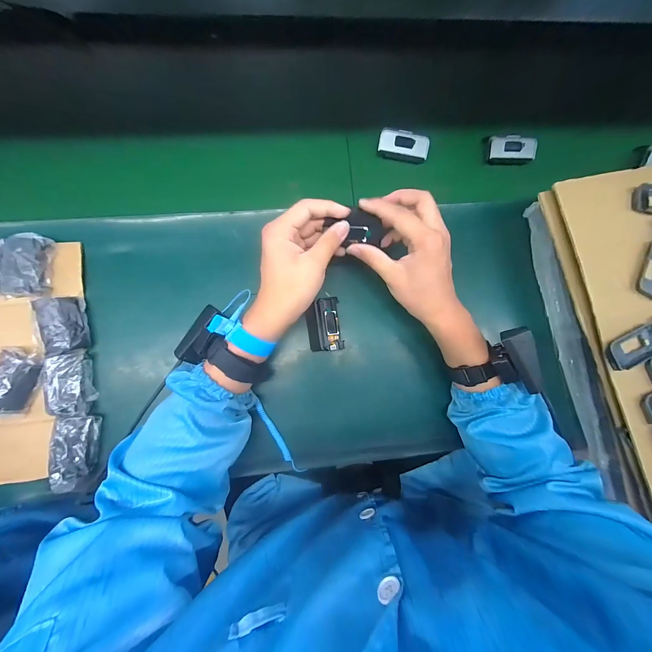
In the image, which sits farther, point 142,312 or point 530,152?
point 530,152

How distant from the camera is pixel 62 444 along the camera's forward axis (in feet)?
1.09

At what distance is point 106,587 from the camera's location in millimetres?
209

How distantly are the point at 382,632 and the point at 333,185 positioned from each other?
48.3 centimetres

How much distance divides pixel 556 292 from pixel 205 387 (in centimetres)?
48.8

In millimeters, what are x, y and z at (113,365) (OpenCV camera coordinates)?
(-278, 51, 372)

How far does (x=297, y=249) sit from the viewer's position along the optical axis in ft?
0.99

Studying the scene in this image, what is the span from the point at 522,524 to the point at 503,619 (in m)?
0.14

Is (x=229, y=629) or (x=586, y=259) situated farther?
(x=586, y=259)

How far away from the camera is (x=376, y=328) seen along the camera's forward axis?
40.8 centimetres

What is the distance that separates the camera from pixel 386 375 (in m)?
0.40

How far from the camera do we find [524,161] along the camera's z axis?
45.6 cm

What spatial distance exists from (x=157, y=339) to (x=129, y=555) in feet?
0.76

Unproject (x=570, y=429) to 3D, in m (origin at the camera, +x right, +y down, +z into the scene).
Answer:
(0.356, 0.150, 0.415)

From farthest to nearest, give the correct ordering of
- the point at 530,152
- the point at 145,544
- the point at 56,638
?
the point at 530,152
the point at 145,544
the point at 56,638

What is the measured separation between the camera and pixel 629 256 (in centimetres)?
36.2

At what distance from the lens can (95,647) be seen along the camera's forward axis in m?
0.18

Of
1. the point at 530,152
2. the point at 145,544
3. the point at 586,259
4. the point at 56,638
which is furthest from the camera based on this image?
the point at 530,152

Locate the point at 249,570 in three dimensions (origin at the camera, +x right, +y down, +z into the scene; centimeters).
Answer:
(-7.0, 22.4, 26.1)

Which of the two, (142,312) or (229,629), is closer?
(229,629)

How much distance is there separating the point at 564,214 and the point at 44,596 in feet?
2.04

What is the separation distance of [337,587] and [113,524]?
7.67 inches

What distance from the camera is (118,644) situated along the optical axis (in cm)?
18.7
